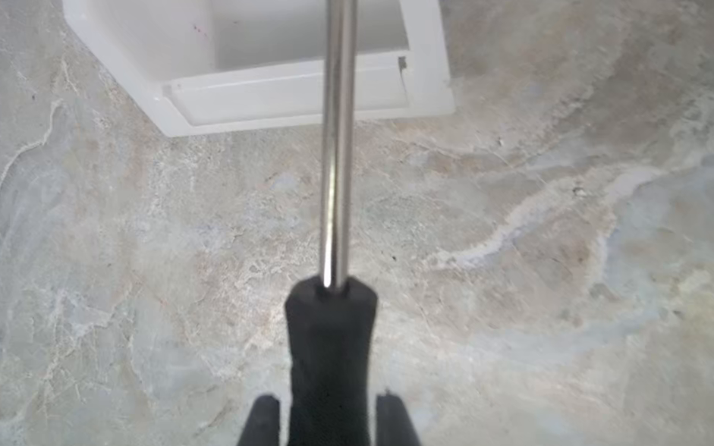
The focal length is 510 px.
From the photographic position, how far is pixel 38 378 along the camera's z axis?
30.4cm

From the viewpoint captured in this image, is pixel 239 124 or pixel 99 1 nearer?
pixel 99 1

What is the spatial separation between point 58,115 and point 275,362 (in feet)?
0.552

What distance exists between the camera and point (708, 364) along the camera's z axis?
0.196 meters

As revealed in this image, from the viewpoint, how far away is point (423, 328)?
0.227 metres

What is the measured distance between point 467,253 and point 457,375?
49 mm

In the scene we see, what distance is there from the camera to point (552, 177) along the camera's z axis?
199 millimetres

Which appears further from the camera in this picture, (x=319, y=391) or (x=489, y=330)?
(x=489, y=330)

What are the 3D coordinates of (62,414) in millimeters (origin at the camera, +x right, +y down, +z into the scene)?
(-165, 97, 303)

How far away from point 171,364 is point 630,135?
0.767ft

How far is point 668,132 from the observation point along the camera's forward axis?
18.4cm

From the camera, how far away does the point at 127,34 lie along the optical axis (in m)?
0.179

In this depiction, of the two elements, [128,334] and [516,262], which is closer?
[516,262]

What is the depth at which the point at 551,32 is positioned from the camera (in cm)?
18.8

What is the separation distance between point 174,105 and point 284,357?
0.395ft

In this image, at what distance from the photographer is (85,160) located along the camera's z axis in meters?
0.268

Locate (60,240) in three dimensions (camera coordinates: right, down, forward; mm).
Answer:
(-163, 7, 282)
